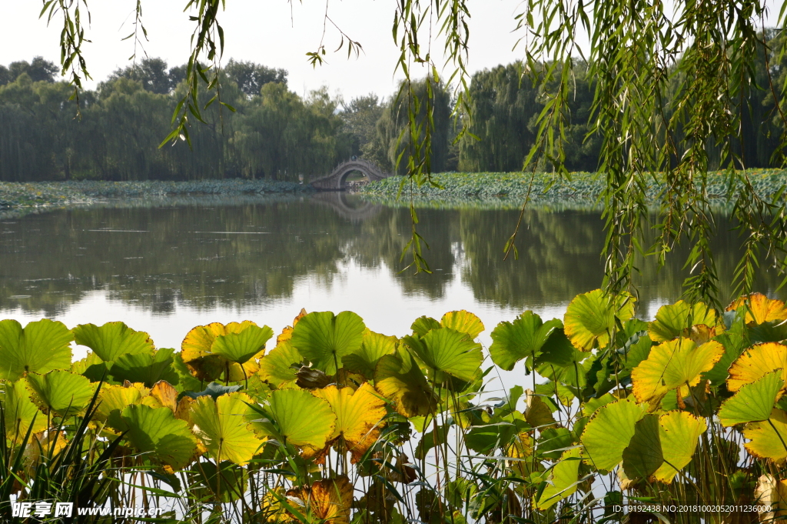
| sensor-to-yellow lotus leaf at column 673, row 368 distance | 15.6 feet |
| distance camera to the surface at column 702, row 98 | 16.9 feet |
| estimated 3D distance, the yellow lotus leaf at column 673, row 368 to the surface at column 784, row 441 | 1.9 feet |
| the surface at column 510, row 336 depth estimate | 17.8 feet |
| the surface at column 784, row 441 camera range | 14.3 feet |
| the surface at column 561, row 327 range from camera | 18.4 feet |
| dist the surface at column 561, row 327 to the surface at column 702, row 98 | 4.4 feet |
